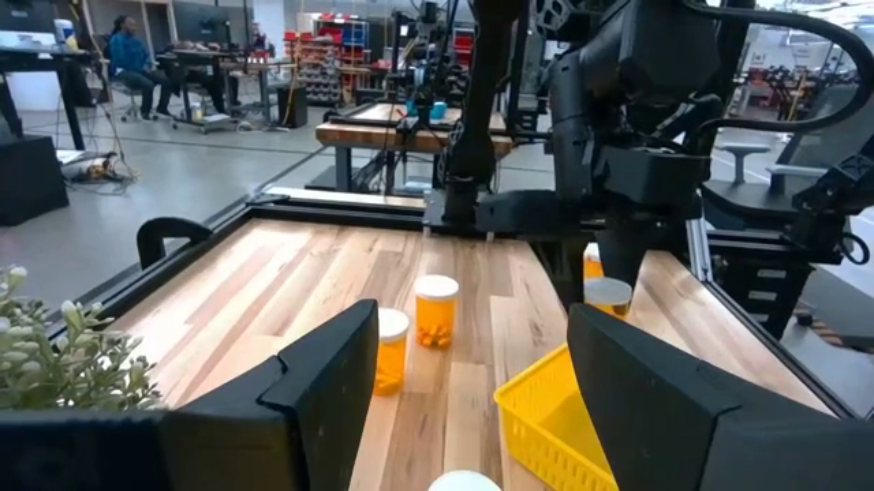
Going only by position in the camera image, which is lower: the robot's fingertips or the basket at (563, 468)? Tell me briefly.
In the camera image, the basket at (563, 468) appears lower than the robot's fingertips.

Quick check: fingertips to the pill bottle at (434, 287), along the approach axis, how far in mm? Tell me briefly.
Still 314mm.

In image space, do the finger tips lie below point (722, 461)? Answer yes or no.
No.

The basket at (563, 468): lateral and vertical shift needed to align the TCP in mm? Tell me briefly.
Approximately 72mm to the right and 184mm down.

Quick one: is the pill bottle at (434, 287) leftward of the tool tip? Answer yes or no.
Yes.

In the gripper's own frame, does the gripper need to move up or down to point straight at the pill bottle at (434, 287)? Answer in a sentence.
You'd move down.

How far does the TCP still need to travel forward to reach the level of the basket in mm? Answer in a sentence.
It's 131mm.

